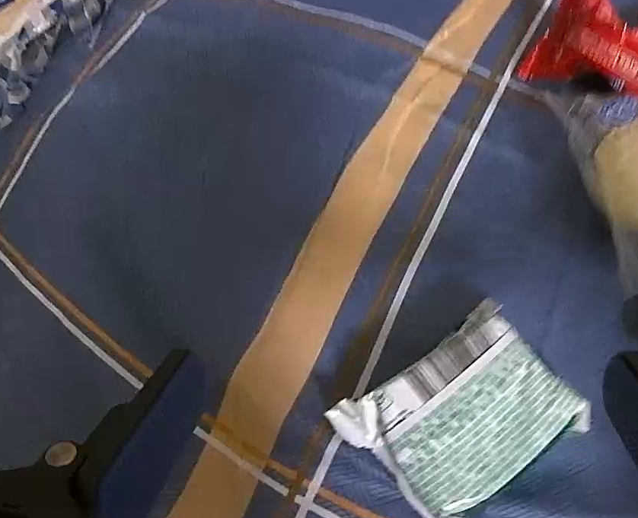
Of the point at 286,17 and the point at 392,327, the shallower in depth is the point at 392,327.
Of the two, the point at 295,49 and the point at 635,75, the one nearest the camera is the point at 635,75.
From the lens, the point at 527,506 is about 0.143 meters away.
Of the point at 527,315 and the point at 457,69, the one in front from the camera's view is the point at 527,315.
